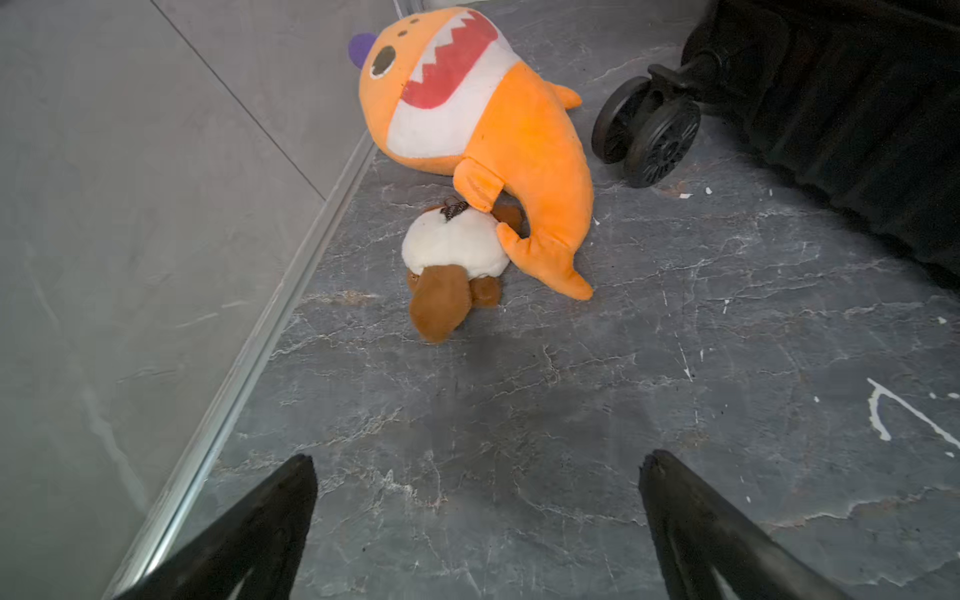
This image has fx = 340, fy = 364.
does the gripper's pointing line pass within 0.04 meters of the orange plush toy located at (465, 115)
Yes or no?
no
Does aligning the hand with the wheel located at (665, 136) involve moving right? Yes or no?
yes
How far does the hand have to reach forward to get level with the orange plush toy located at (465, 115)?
0.175 meters
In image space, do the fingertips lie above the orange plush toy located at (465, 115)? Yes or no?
no
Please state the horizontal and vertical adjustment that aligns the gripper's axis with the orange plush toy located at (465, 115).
left: 0.009 meters, then up: 0.084 meters
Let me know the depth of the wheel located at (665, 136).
0.201 meters
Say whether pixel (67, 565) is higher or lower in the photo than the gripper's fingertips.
lower
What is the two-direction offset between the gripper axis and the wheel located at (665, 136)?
right: 0.111 meters, then up: 0.074 meters
